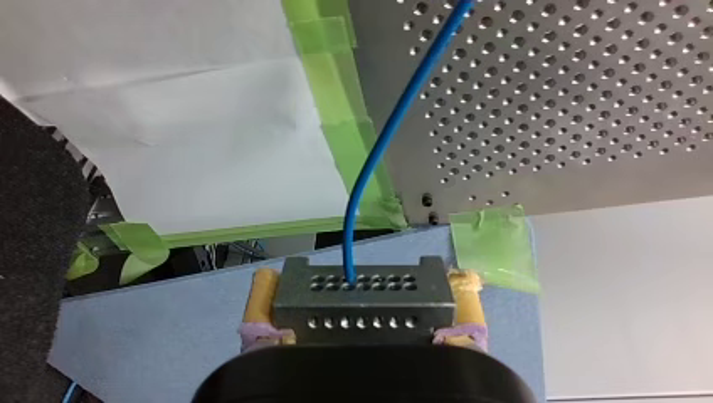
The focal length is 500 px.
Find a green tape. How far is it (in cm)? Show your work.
Position in the image: (488, 230)
Edges: (458, 260), (530, 247)
Apparent size = √((530 − 458)² + (260 − 247)²) = 73 px
Actual size ≈ 7.4 cm
Distance = focal length × actual size / apparent size = 500 × 7.4 / 73 = 50.7 cm
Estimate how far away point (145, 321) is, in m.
0.60
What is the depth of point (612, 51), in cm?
34.3
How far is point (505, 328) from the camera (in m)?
0.61
